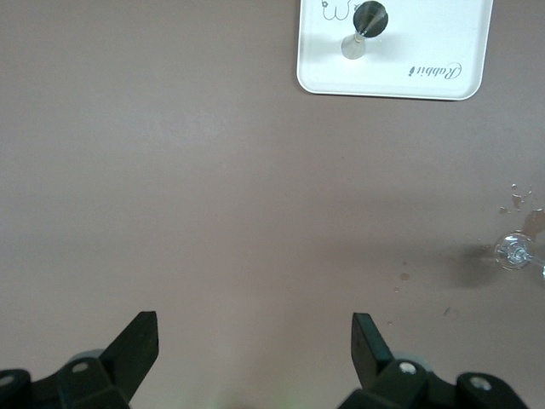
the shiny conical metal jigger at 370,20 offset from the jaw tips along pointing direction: 30 cm
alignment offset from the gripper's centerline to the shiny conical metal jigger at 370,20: Right: 14 cm, up: 29 cm
